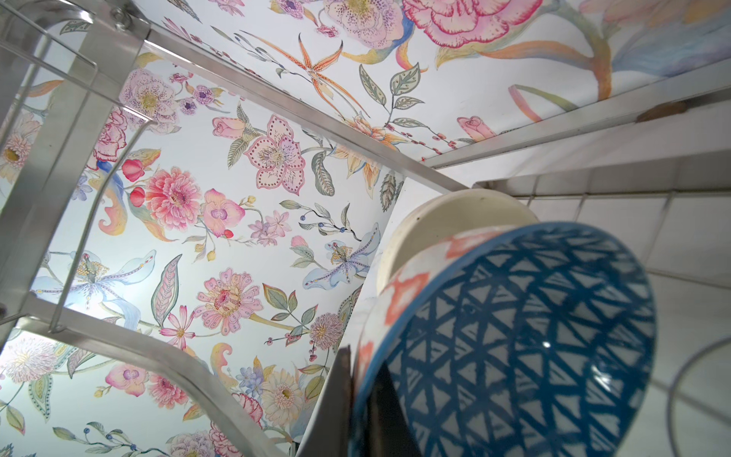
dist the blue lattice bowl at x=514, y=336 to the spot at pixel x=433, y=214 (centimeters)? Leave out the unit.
6.8

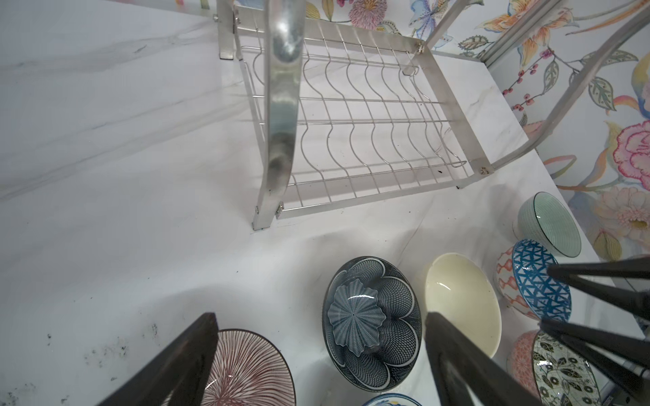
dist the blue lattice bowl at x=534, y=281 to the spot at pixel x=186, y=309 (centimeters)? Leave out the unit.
52.0

